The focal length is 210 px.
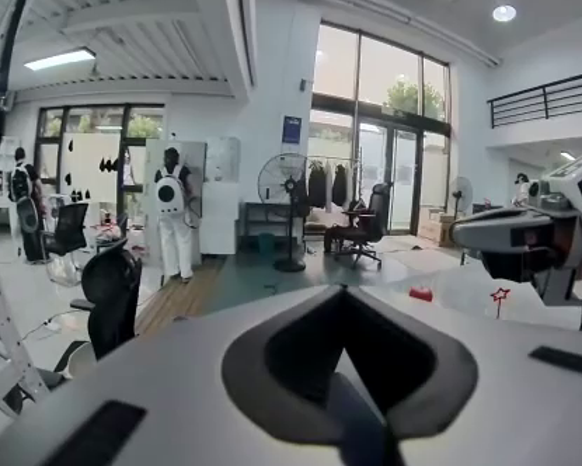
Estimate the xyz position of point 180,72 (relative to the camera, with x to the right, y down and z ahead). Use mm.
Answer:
(-1801, -2255, 2537)

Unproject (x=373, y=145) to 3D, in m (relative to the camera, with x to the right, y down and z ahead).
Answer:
(1.594, -1.701, 3.673)

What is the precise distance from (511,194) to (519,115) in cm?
237.9

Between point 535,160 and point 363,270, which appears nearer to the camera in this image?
point 363,270

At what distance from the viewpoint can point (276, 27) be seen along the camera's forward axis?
8.783 ft

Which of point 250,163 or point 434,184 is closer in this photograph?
point 250,163

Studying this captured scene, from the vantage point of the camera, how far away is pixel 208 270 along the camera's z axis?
2821mm

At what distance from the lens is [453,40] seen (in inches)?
98.01

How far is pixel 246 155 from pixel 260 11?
267.2 cm

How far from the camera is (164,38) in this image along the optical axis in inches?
65.87

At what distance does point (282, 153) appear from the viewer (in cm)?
330.2

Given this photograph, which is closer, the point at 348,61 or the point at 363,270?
the point at 363,270

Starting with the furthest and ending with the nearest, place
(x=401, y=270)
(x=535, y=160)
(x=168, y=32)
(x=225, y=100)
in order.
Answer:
(x=535, y=160), (x=225, y=100), (x=401, y=270), (x=168, y=32)

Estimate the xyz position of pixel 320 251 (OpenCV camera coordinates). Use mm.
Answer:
(455, 306, 3372)

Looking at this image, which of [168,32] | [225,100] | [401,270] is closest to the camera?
[168,32]

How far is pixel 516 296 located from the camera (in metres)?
0.547

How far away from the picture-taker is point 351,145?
3.605 m

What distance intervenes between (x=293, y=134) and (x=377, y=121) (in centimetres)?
177.4

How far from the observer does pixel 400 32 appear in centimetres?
277.9

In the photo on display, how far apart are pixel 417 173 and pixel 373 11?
140.05 inches

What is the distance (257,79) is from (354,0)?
2.495m

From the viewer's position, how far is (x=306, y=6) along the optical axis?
2.573 meters

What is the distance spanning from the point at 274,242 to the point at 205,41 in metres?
2.742
